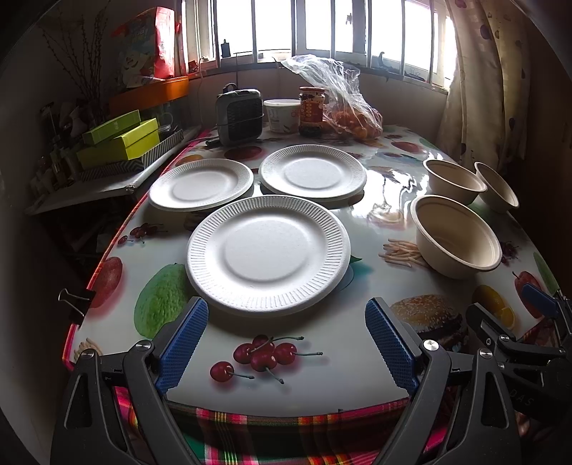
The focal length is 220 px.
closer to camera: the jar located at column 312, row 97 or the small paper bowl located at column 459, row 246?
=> The small paper bowl.
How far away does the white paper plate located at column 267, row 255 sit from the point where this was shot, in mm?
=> Approx. 230mm.
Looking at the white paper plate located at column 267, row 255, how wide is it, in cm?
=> Approx. 16.7cm.
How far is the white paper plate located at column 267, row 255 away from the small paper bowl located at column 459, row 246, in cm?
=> Approx. 25.3cm.
